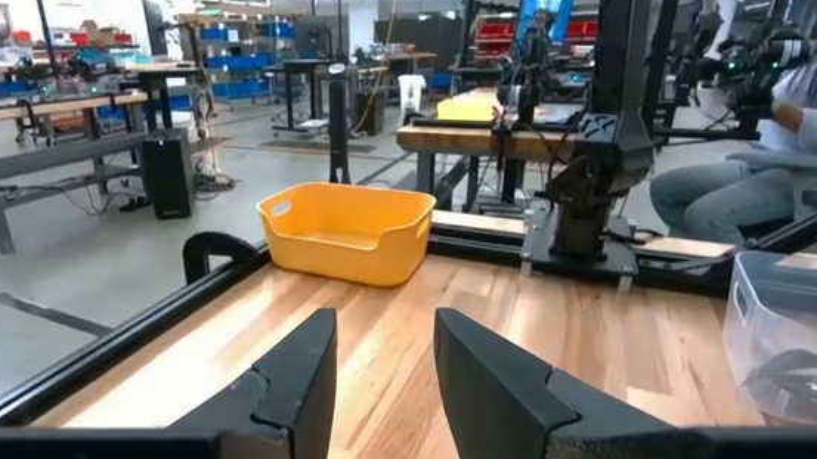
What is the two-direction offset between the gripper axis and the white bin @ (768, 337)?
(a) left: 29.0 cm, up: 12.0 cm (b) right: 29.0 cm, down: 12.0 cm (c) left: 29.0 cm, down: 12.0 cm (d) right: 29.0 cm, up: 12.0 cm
(b) right: 29.0 cm, down: 12.0 cm
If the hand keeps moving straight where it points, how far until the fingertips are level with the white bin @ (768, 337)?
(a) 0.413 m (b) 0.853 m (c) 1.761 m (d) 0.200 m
(d) 0.200 m
